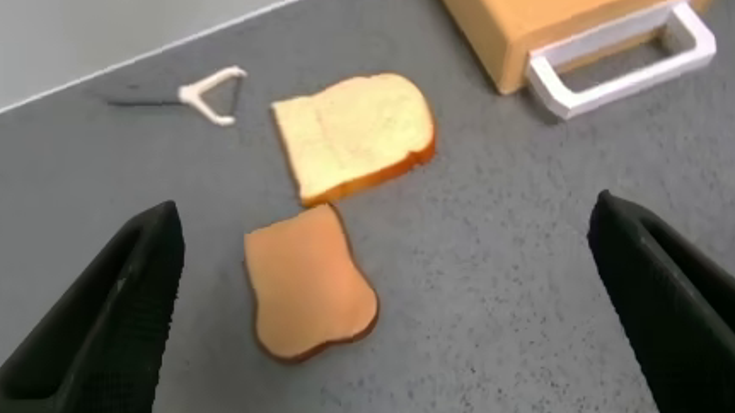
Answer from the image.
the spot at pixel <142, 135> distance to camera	53.0 cm
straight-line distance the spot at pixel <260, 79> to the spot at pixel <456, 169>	21.5 cm
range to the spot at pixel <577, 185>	47.1 cm
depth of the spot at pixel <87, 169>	51.8 cm
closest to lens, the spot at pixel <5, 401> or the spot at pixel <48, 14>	The spot at pixel <5, 401>
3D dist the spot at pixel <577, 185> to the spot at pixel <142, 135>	40.2 cm
